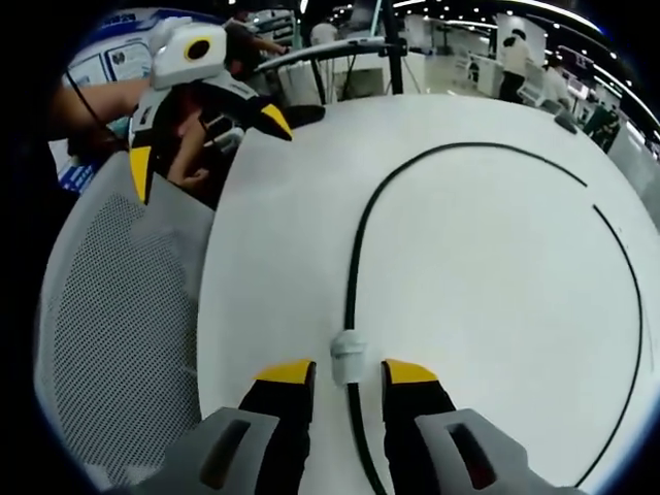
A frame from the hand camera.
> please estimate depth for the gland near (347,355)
4.6 inches
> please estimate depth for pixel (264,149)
12.4 inches
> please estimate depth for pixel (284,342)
5.7 inches
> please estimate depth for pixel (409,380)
3.2 inches
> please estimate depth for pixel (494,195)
7.4 inches
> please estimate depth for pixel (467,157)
9.0 inches
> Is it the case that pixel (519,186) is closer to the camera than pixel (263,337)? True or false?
false
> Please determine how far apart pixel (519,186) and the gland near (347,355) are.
10.7 inches
